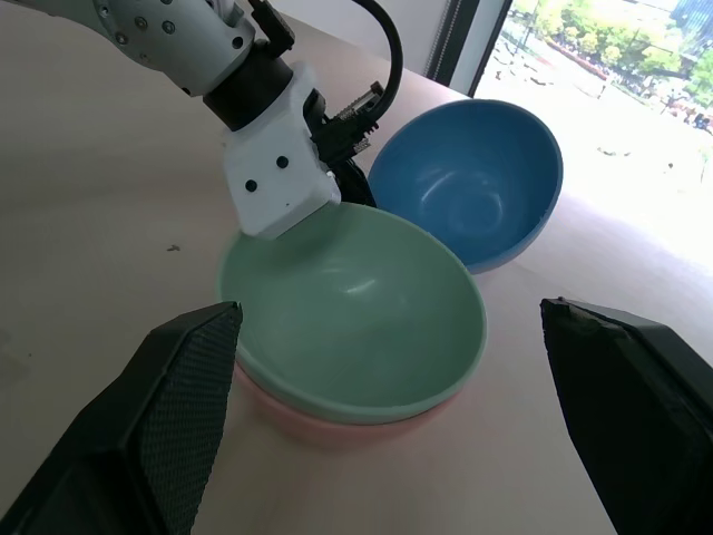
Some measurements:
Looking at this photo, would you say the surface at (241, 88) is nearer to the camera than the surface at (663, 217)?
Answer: Yes
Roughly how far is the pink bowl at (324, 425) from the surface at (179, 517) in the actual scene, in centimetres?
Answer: 16.5cm
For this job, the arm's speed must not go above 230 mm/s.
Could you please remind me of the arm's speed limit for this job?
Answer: 230 mm/s.
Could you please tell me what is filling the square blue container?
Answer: The blue container is actually a round bowl, and it looks empty.
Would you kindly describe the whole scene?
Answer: On a pale surface, a green bowl sits on top of a pink one, with a blue bowl just behind them. A white and black robot arm reaches in from the upper left, and dark gripper fingers frame the view on both sides. A bright window at the upper right looks out on trees.
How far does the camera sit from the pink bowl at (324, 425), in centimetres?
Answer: 22.7cm or so.
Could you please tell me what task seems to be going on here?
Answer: The robot appears to be stacking bowls on a table.
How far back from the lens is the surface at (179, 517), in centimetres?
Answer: Looks like 6.8cm.
